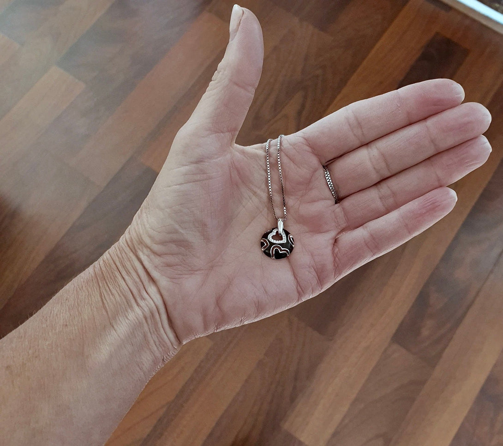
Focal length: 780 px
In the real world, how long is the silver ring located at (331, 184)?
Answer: 2.0 cm end to end.
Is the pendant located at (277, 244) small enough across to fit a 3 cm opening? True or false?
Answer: true
